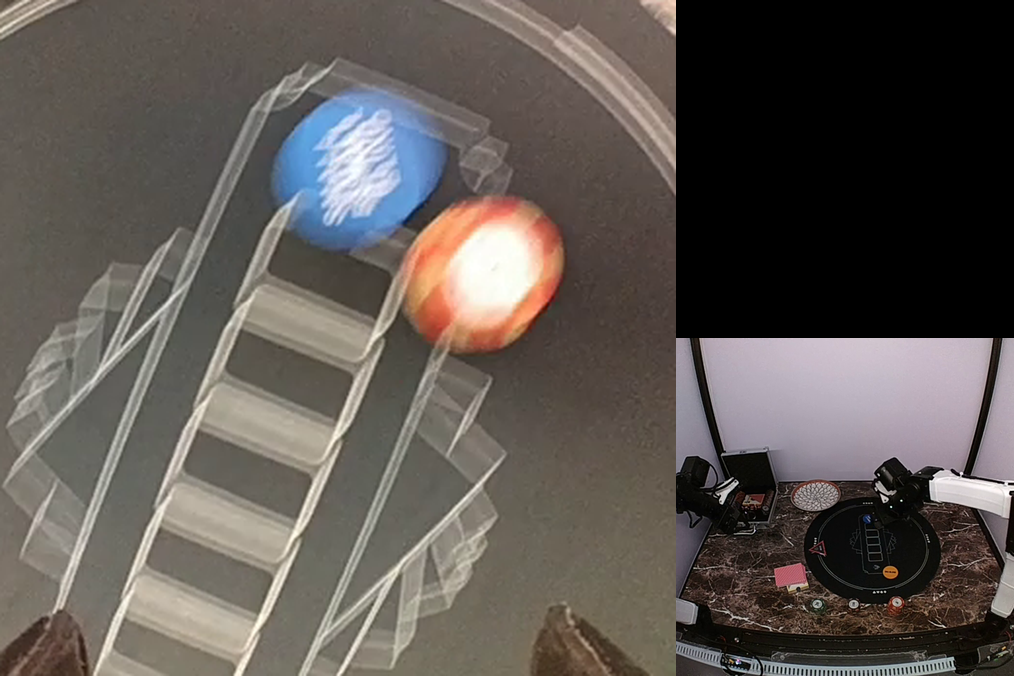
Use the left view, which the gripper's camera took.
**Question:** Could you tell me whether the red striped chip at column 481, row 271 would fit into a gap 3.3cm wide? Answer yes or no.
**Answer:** No

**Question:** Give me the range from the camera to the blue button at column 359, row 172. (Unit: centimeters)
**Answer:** 21.9cm

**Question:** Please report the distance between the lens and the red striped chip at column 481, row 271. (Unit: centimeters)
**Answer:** 20.6cm

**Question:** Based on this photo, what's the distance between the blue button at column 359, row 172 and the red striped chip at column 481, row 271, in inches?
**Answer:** 2.1in

